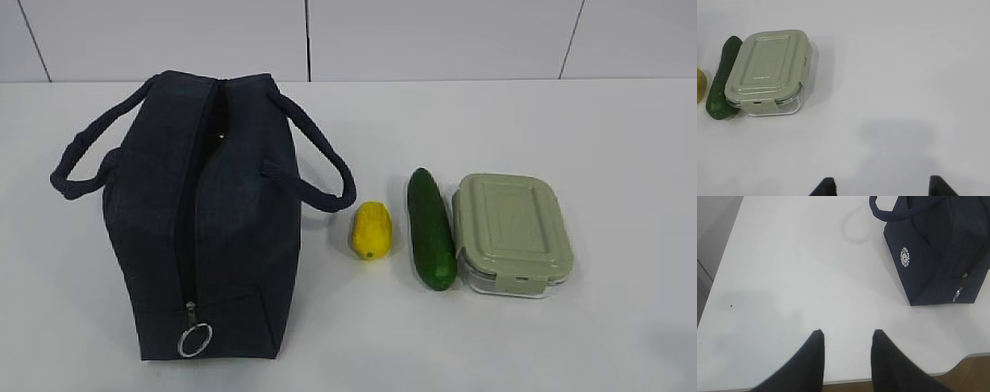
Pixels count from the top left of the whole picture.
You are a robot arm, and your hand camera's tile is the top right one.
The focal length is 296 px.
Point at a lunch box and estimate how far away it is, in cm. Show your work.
Location: (768, 69)
Edge pixels: (757, 115), (782, 30)
Apparent size = √((782 − 757)² + (115 − 30)²) = 89 px
True size ≈ 13.5 cm
Depth = focal length × true size / apparent size = 296 × 13.5 / 89 = 44.9 cm
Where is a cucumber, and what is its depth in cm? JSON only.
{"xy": [724, 79], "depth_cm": 43.5}
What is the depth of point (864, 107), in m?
0.437
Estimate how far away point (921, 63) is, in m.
0.480
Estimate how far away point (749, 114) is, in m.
0.425
